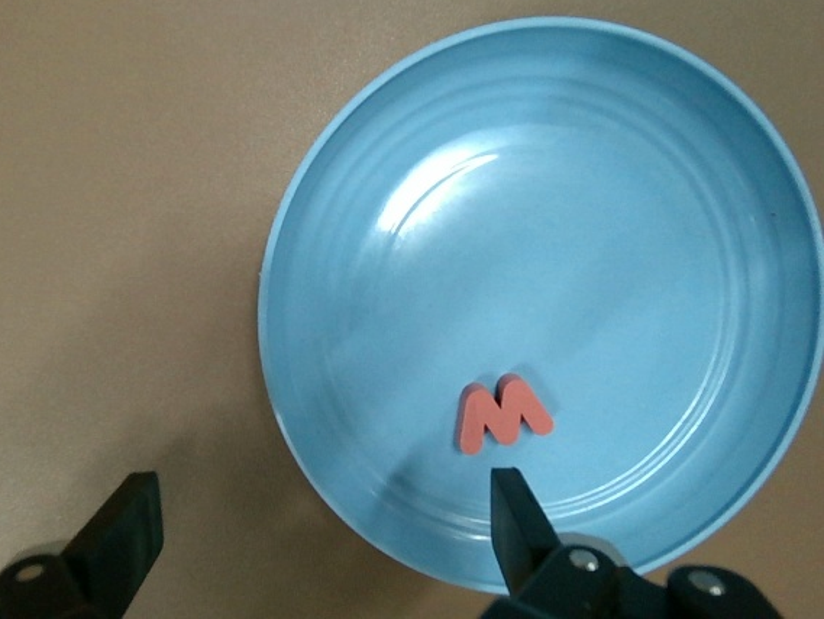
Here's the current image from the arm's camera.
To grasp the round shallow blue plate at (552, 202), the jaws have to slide right.
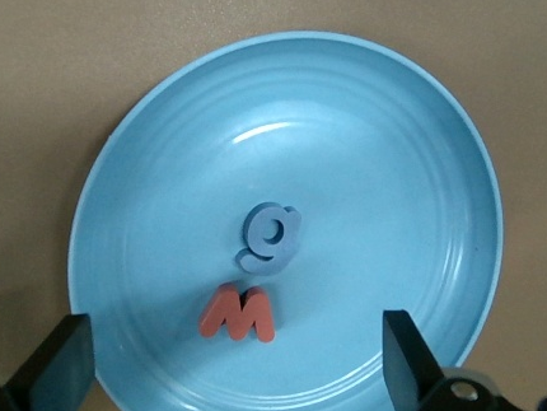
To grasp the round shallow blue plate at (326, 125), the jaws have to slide right.
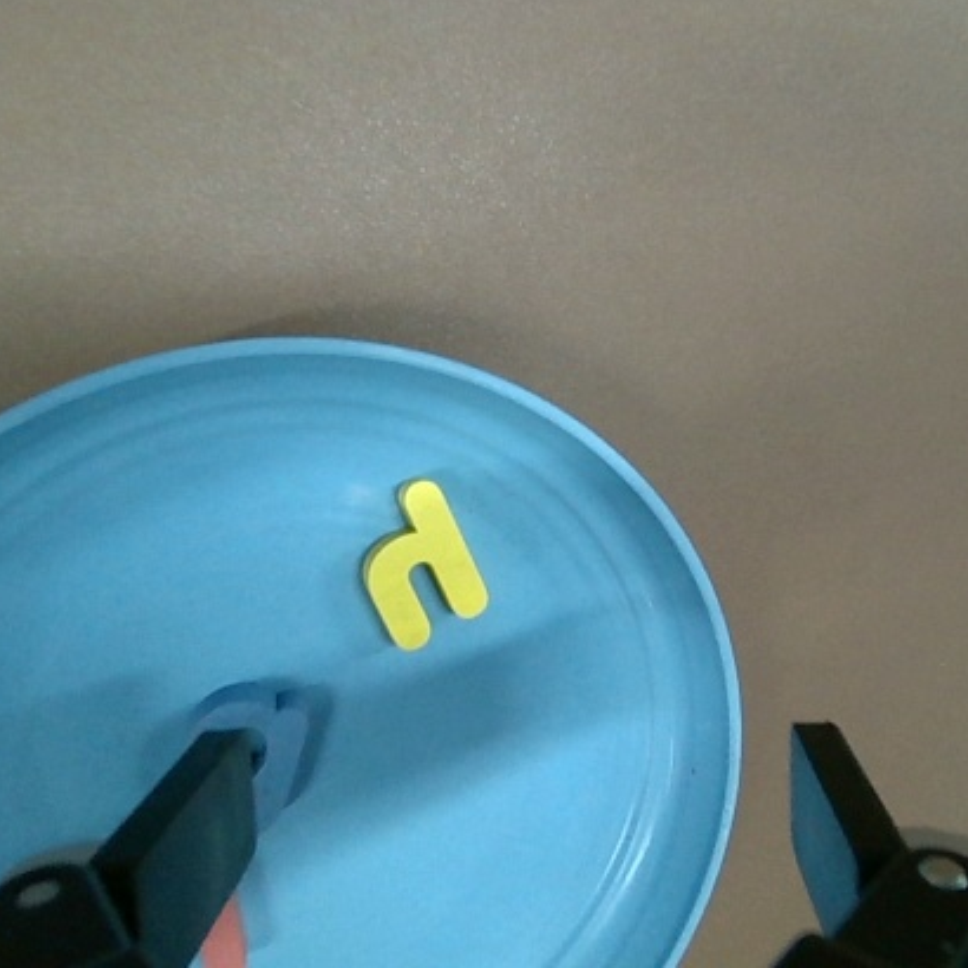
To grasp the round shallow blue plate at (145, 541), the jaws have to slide left.
